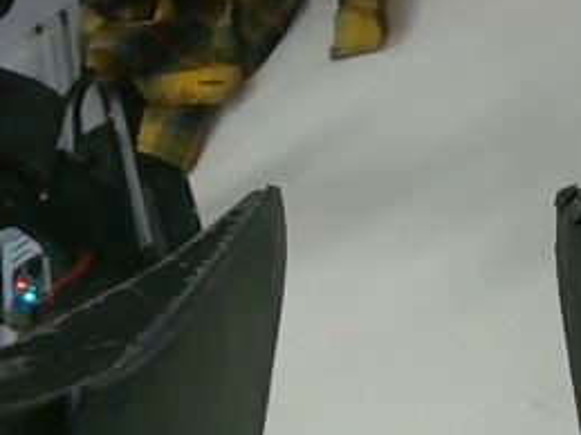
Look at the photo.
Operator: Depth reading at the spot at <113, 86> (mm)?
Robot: 783 millimeters.
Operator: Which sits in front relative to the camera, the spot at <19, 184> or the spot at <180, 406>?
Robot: The spot at <180, 406>.
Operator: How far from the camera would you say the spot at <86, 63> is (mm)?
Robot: 796 millimeters, roughly.
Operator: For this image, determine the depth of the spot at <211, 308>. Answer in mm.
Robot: It's 104 millimeters away.
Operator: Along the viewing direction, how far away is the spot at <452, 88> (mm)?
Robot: I'd estimate 597 millimeters.
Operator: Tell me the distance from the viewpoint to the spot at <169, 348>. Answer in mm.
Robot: Depth: 89 millimeters.
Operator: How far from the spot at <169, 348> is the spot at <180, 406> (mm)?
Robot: I'd say 8 millimeters.
